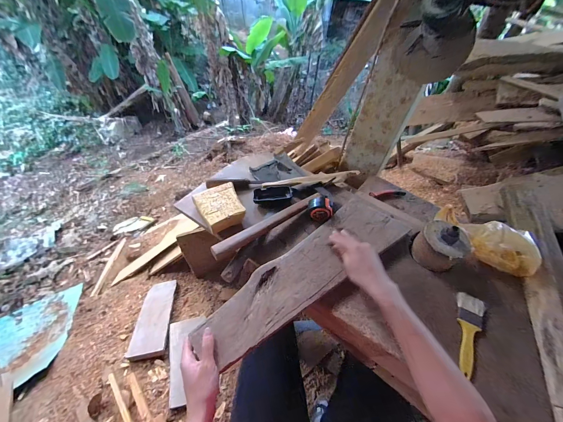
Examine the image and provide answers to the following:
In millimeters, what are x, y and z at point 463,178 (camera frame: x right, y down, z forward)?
(1556, -281, 2092)

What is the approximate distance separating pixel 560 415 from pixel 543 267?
0.981ft

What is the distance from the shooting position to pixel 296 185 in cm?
73.0

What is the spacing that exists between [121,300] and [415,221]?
63.13 inches

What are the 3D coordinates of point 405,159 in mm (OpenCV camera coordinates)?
(1291, -534, 2552)

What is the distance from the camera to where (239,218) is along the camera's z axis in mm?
647

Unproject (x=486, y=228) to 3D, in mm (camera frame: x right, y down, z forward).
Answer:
(499, 42, 594)

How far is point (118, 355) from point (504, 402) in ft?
4.758

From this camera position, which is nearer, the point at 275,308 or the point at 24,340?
the point at 275,308

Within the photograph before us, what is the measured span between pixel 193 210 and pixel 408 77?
2.345ft

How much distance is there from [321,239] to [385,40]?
1.913 ft

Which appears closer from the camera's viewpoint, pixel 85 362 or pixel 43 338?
pixel 85 362

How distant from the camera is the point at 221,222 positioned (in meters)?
0.620

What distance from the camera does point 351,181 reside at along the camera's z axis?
997 millimetres

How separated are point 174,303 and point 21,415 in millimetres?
726

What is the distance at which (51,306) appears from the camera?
1.549 meters

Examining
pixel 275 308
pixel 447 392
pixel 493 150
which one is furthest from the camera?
pixel 493 150

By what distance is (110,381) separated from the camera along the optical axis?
41.84 inches

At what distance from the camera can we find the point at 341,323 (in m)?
0.529

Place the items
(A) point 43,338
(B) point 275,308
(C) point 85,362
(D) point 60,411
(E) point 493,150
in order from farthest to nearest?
(E) point 493,150 → (A) point 43,338 → (C) point 85,362 → (D) point 60,411 → (B) point 275,308

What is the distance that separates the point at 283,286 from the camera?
53.4 cm

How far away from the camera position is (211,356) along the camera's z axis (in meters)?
0.431
